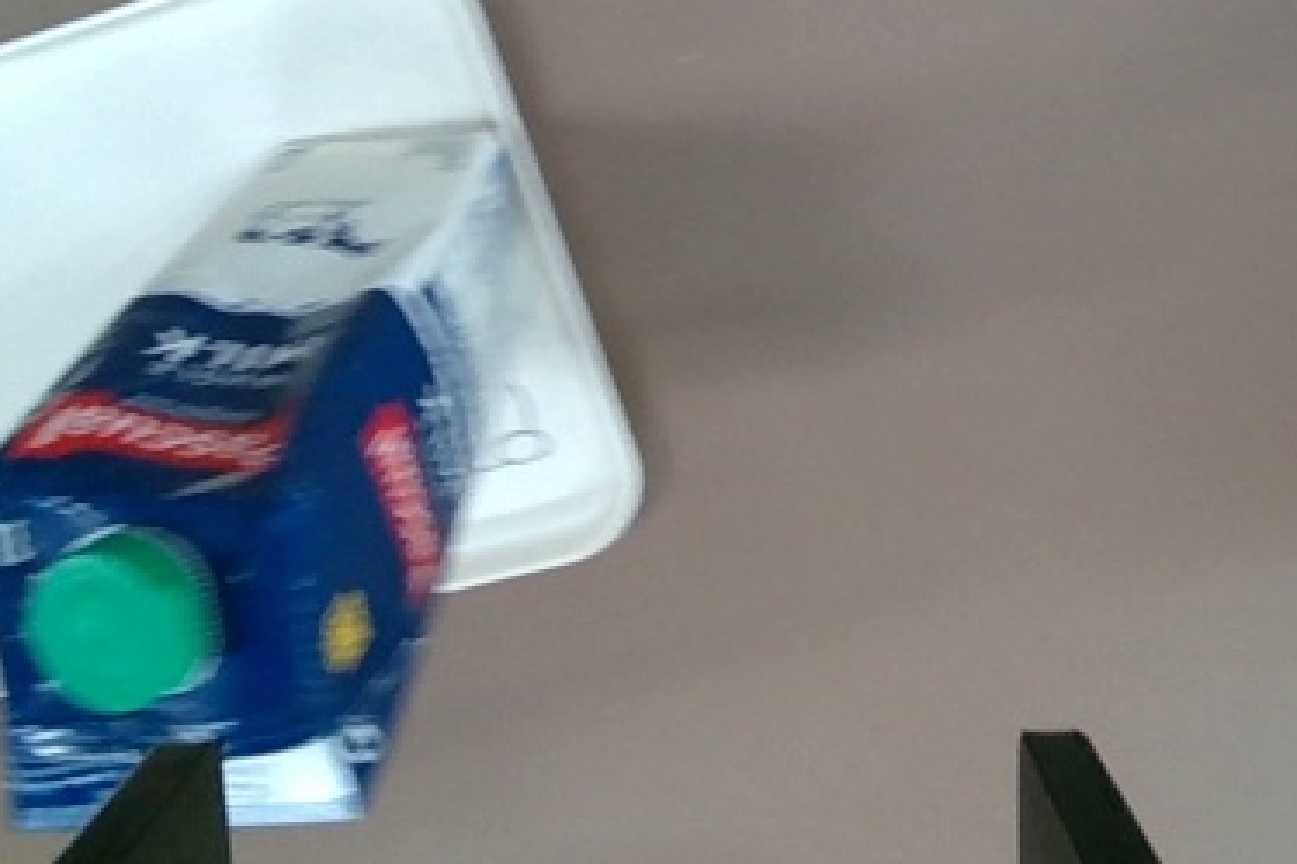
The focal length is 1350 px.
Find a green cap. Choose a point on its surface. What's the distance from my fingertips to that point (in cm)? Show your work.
Where the fingertips would meet: at (624, 758), depth ≈ 16.4 cm
Green cap: at (123, 619), depth ≈ 23.8 cm
Forward = object depth − fingertip depth = 23.8 − 16.4 = 7.4 cm
Right of the fingertips ≈ -9.4 cm
Down from the fingertips ≈ 0.3 cm
Distance = √(forward² + right² + down²) = √(7.4² + (-9.4)² + 0.3²) = 12.0 cm
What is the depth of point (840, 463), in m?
0.458
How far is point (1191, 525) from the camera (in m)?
0.463
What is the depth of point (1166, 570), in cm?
47.1
